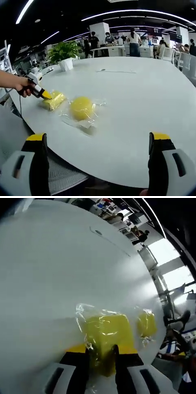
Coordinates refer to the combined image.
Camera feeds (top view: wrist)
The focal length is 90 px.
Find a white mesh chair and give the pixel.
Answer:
(12,134)

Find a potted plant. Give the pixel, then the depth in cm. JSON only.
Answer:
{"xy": [64, 52], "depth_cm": 70.6}

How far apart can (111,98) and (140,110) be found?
12.8 cm

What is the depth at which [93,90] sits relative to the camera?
421 millimetres

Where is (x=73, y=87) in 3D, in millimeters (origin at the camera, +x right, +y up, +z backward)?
(-138, 60, -482)

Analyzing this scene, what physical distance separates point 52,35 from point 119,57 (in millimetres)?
5296

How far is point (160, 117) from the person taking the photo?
217mm

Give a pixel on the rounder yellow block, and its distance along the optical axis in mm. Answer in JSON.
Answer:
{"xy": [82, 108], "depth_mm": 261}

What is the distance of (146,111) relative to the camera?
25.0cm

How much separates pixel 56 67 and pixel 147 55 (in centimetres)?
278.2

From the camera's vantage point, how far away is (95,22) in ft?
11.939

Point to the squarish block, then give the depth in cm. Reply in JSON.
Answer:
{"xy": [54, 100], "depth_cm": 34.3}

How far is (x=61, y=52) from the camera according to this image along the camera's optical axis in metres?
0.675

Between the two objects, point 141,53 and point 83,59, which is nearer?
point 83,59

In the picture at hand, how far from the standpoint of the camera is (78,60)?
143.8 centimetres

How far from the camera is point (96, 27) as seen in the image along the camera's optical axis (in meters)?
3.799

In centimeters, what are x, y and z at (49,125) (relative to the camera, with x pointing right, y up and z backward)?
(-17.2, -9.8, -26.4)

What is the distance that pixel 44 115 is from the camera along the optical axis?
0.311 metres

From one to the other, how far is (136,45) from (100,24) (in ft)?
10.687

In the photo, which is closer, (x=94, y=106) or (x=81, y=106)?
(x=81, y=106)

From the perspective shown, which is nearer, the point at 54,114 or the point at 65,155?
the point at 65,155
